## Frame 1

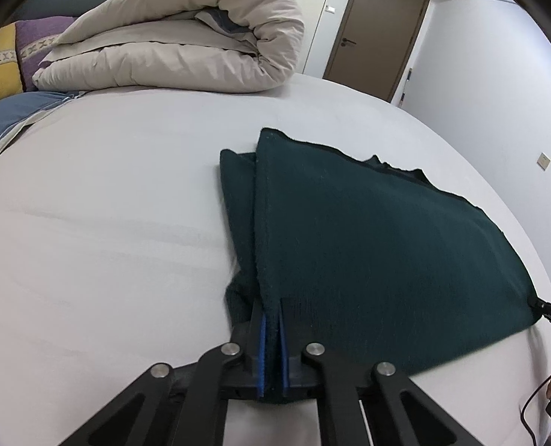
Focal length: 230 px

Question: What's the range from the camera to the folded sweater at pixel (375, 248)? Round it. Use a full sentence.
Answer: The distance between the lens and the folded sweater at pixel (375, 248) is 7in.

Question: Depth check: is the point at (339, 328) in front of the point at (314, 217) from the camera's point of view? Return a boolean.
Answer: true

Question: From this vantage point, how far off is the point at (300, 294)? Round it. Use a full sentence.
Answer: The range from the camera to the point at (300, 294) is 5in.

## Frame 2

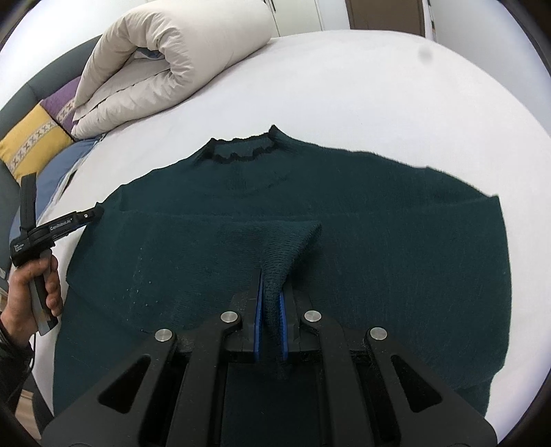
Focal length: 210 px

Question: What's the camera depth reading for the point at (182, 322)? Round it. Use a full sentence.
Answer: In this image, the depth of the point at (182, 322) is roughly 5in.

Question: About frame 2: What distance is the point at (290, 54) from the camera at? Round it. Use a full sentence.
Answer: The estimated depth of the point at (290, 54) from the camera is 19in.

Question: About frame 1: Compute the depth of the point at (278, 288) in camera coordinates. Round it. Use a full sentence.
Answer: Measured from the camera, the point at (278, 288) is 5in away.

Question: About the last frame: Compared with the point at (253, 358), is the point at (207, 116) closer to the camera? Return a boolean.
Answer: false

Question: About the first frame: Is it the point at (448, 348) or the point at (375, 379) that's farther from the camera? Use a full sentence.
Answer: Measured from the camera, the farther of the point at (448, 348) and the point at (375, 379) is the point at (448, 348).

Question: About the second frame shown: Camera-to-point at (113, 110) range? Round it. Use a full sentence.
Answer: The point at (113, 110) sits 21in from the camera.

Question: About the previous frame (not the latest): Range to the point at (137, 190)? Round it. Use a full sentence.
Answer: Relative to the camera, the point at (137, 190) sits at a depth of 7in.

